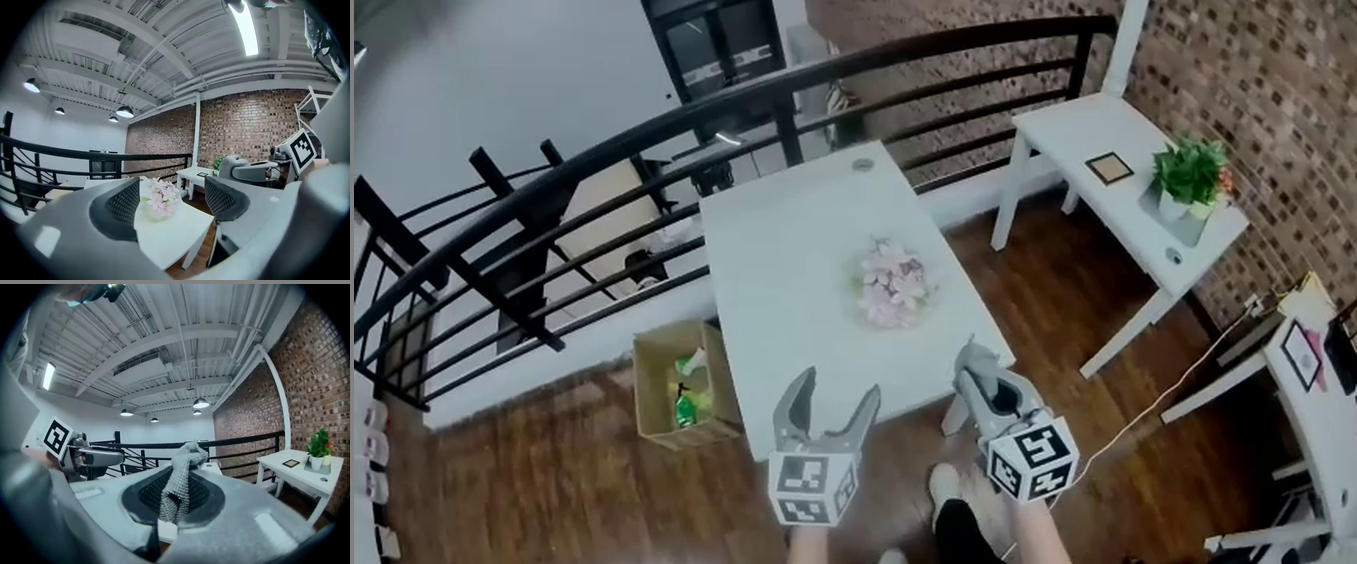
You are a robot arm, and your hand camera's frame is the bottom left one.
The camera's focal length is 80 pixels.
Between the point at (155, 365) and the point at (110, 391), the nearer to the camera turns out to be the point at (155, 365).
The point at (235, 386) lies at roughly 2.3 metres from the camera.
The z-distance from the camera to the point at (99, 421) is 3.1 metres.
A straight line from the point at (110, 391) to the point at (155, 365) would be 2.7 metres long.
